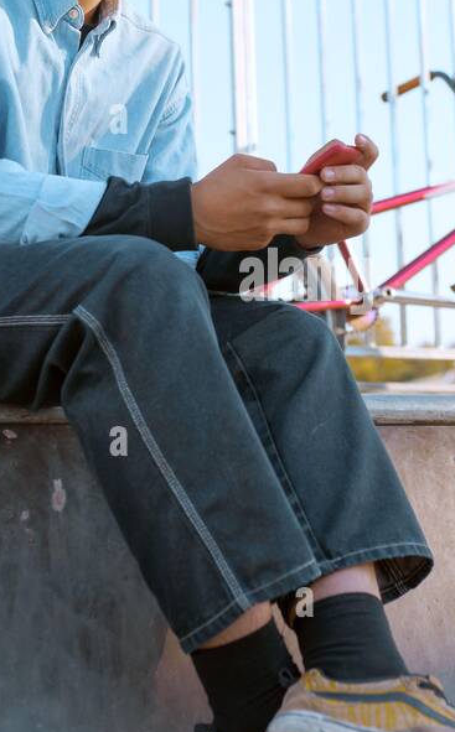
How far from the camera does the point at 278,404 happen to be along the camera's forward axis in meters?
1.71

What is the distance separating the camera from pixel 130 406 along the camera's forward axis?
154 cm

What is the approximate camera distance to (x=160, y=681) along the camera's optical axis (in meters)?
1.72

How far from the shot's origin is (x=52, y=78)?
6.62 feet

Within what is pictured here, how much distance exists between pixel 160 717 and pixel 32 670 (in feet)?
0.58

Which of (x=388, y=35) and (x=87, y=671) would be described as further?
(x=388, y=35)

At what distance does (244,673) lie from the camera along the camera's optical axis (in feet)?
4.93

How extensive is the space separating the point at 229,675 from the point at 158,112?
1.05 meters

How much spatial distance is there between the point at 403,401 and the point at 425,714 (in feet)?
2.51

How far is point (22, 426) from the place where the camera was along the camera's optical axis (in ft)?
5.83

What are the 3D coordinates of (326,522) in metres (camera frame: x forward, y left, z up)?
(1.56, -0.12, -0.19)

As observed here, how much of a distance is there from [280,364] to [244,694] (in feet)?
1.47

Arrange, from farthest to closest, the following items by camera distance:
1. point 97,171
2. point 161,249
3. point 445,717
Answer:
point 97,171, point 161,249, point 445,717

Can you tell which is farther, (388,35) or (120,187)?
(388,35)

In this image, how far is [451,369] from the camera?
505cm

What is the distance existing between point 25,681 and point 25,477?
0.27 m

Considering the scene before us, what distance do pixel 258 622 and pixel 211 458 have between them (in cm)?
19

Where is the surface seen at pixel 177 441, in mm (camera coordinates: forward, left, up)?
(1507, 56, -87)

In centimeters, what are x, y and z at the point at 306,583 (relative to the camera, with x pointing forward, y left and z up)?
(148, -9, -25)

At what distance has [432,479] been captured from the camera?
6.68ft

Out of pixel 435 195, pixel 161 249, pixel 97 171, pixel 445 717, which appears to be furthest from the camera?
pixel 435 195

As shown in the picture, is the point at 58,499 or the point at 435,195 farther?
the point at 435,195

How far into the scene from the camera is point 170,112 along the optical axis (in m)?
2.23
